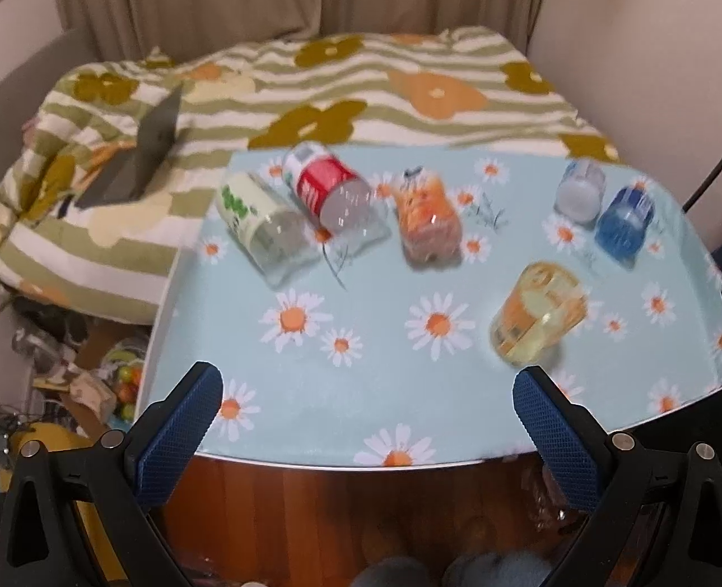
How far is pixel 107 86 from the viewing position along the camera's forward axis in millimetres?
762

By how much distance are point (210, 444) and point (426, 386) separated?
0.19m

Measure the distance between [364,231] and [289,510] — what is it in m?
0.85

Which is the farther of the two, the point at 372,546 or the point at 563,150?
the point at 372,546

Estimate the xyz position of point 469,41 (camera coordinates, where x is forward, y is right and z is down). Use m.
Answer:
(1.064, 0.435, -1.000)

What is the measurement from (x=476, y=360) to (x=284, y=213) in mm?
219

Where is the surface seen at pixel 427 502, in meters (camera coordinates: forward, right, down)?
(0.830, 0.180, 0.591)

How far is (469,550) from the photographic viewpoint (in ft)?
2.38

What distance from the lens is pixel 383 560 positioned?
0.69 meters

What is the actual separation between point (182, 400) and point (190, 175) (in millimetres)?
785

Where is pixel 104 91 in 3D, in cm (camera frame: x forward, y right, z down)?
(75.3, -86.0, -64.2)

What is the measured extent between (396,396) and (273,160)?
34.1 cm

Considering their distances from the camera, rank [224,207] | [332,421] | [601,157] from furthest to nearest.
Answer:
[601,157], [224,207], [332,421]

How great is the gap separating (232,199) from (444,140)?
565mm

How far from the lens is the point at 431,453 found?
9.78 inches

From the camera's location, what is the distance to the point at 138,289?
0.66 metres

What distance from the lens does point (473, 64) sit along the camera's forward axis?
0.98 meters

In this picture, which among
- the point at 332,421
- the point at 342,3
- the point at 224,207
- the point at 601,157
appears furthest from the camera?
the point at 342,3

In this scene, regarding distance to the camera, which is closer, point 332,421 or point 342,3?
point 332,421

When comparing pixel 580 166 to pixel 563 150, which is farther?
pixel 563 150

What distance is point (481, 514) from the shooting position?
2.623 feet

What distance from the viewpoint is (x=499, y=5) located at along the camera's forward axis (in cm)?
105.5

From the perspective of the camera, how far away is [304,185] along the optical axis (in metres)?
0.34
